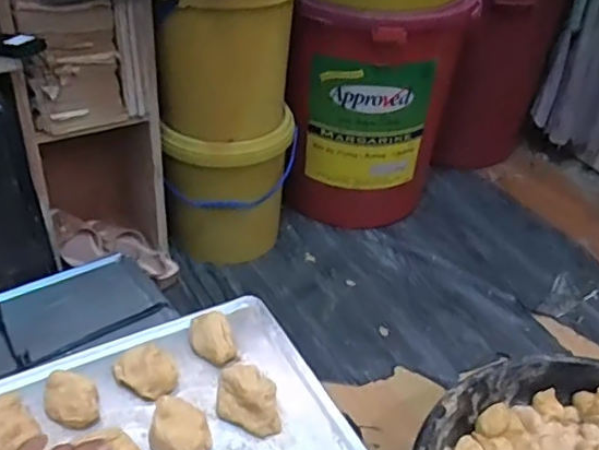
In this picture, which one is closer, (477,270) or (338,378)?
(338,378)

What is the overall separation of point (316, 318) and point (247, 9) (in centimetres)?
59.2

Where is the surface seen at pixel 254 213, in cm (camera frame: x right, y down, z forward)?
(-9.7, -2.5, 134.9)

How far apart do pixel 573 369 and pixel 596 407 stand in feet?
0.220

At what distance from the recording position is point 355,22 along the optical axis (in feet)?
3.763

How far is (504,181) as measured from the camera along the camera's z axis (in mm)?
1684

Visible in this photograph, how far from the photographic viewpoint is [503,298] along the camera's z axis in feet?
4.369

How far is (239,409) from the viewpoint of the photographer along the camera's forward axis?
1.799ft

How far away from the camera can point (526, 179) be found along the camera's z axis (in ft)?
5.489

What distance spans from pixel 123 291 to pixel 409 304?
607 millimetres

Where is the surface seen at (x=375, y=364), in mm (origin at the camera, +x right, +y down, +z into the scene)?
(150, 273, 1196)

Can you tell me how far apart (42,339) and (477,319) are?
0.843m

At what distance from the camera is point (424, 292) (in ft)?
4.440

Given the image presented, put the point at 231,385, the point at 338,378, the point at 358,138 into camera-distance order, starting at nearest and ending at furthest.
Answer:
the point at 231,385
the point at 338,378
the point at 358,138

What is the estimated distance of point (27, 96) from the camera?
0.990 meters

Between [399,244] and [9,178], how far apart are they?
2.813 feet

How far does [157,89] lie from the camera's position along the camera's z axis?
3.691 ft

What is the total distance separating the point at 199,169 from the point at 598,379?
2.754 feet

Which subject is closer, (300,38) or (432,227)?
(300,38)

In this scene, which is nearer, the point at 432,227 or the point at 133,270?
the point at 133,270

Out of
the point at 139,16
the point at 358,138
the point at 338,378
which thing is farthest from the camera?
the point at 358,138

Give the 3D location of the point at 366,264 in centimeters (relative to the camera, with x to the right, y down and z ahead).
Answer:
(15.3, 9.2, 140.8)

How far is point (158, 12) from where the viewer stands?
105.3 cm
